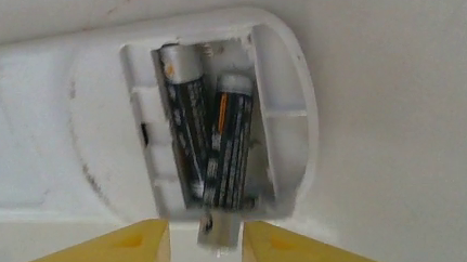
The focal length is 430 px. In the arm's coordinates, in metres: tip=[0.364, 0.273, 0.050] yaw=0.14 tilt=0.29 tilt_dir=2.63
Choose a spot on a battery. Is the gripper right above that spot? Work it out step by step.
Battery: at (182, 66)
Going straight down, the gripper lands at: (213, 221)
Offset right in the image ≈ -0.010 m
Offset up in the image ≈ 0.035 m
Image right, in the arm's axes = (cos(yaw), sin(yaw)) = (cos(0.14), sin(0.14)) = (0.990, 0.140)
Image up, in the arm's axes = (-sin(yaw), cos(yaw)) = (-0.140, 0.990)
Move = offset right × image right + offset up × image up = -0.010 × (0.990, 0.140) + 0.035 × (-0.140, 0.990) = (-0.015, 0.033) m
Goal = tip + move = (0.364, 0.273) + (-0.015, 0.033) = (0.349, 0.306) m
Distance to move = √((-0.015)² + 0.033²) = 0.036 m
Lined up (within 0.02 m)? 0.036 ≥ 0.02, so no
